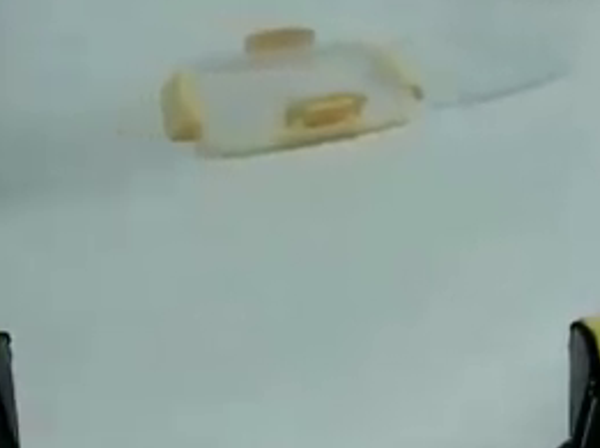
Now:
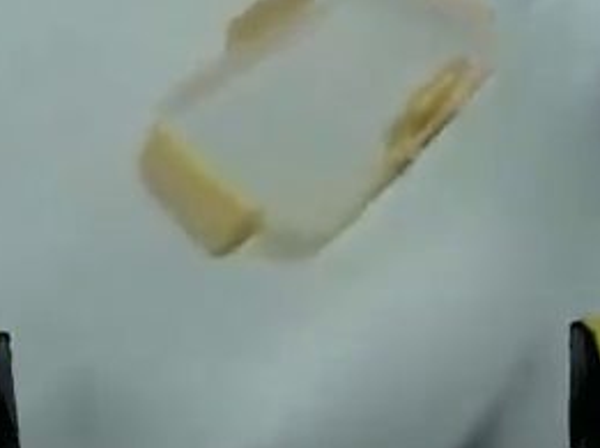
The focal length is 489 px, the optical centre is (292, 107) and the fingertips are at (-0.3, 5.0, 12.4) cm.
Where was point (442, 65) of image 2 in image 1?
[341, 93]
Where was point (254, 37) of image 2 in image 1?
[261, 51]
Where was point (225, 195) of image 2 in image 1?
[186, 112]
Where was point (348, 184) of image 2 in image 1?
[258, 136]
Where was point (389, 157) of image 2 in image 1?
[286, 132]
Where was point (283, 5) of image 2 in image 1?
[287, 40]
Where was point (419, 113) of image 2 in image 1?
[310, 113]
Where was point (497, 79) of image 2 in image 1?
[398, 131]
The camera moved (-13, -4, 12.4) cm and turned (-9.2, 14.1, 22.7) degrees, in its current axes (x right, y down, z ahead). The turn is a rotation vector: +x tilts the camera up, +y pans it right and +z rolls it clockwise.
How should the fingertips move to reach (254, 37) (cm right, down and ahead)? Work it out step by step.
Same point in image 1: (261, 51)
Lens distortion: small
With the camera's turn undone = (261, 51) rotated by (9.2, -14.1, -22.7) degrees = (98, 9)
Parallax in x = 98 − 254 = -156 px
Pixels from centre = 98 − 292 = -194 px
Depth = (focal length × move right − pixels from centre × move ahead) / parallax = (489 × (-13) − (-194) × 12.4) / (-156) = (-6357 − (-2405.6)) / (-156) = -3951.4 / (-156) = 25.3 cm
Right of the camera = (x − centre x) × depth / focal length = (254 − 292) × 25.3 / 489 = -2.0 cm
Down from the camera = (y − centre y) × depth / focal length = (37 − 107) × 25.3 / 489 = -3.6 cm
From the fingertips = (right, down, depth) − fingertips = (-2.0, -3.6, 25.3) − (-0.3, 5.0, 12.4) = (-1.7, -8.6, 12.9) cm
Would closing now pinch that exact spot? no
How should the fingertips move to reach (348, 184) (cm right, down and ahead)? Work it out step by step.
Same point in image 1: (258, 136)
Lens distortion: small
With the camera's turn undone = (258, 136) rotated by (9.2, -14.1, -22.7) degrees = (134, 94)
Parallax in x = 134 − 348 = -214 px
Pixels from centre = 134 − 292 = -158 px
Depth = (focal length × move right − pixels from centre × move ahead) / parallax = (489 × (-13) − (-158) × 12.4) / (-214) = (-6357 − (-1959.2)) / (-214) = -4397.8 / (-214) = 20.6 cm
Right of the camera = (x − centre x) × depth / focal length = (348 − 292) × 20.6 / 489 = 2.4 cm
Down from the camera = (y − centre y) × depth / focal length = (184 − 107) × 20.6 / 489 = 3.2 cm
From the fingertips = (right, down, depth) − fingertips = (2.4, 3.2, 20.6) − (-0.3, 5.0, 12.4) = (2.7, -1.8, 8.2) cm
Would closing now pinch that exact spot? no
